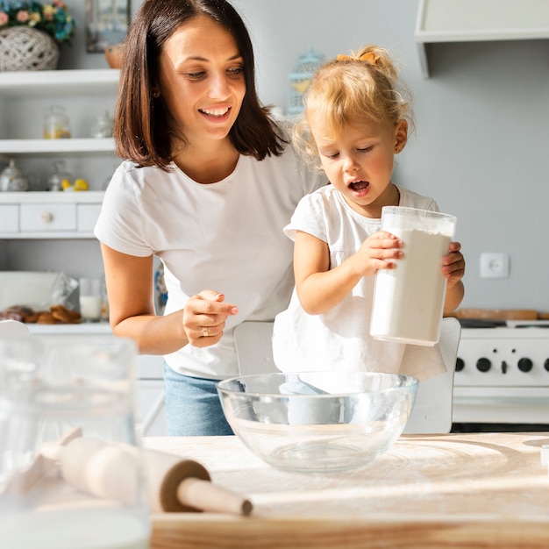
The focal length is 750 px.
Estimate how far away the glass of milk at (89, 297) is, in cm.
290.8
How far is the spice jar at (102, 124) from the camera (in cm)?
303.7
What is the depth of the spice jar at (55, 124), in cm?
308.4
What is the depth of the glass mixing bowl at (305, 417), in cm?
74.7
